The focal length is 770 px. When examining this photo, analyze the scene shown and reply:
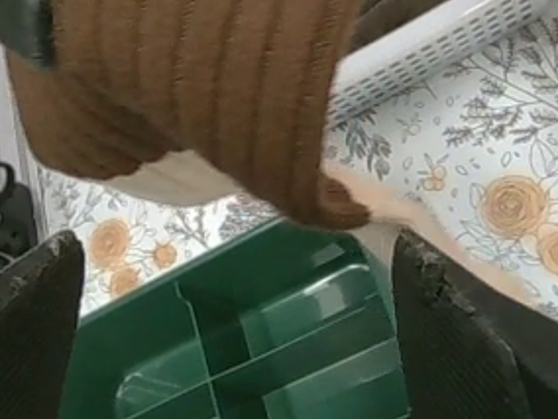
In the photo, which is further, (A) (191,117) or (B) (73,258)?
(B) (73,258)

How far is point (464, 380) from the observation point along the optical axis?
0.10m

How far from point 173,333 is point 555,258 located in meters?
0.24

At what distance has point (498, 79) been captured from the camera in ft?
1.64

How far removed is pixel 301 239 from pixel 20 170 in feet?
1.09

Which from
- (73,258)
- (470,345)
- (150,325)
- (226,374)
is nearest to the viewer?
(470,345)

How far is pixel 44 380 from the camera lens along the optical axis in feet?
0.40

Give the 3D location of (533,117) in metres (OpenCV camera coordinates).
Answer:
(0.157, -0.058, 0.481)

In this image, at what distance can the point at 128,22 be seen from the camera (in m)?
0.10

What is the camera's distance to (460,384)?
0.11 metres

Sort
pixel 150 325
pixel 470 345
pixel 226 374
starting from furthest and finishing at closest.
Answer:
pixel 150 325, pixel 226 374, pixel 470 345

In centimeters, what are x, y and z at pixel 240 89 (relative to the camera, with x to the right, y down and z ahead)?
(-0.5, -1.6, 10.4)

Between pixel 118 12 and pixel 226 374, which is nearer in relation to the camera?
pixel 118 12

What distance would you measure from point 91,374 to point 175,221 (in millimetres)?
127

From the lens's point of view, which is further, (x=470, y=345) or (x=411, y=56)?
(x=411, y=56)

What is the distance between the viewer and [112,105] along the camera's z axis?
4.72 inches

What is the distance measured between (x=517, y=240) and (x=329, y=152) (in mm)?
142

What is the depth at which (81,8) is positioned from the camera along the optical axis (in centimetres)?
10.5

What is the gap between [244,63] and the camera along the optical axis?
102 millimetres

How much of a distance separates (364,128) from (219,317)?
0.532 feet

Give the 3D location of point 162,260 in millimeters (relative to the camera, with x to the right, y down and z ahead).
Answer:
(-87, 37, 572)

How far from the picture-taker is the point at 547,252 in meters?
0.45

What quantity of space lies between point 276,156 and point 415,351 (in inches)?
1.83
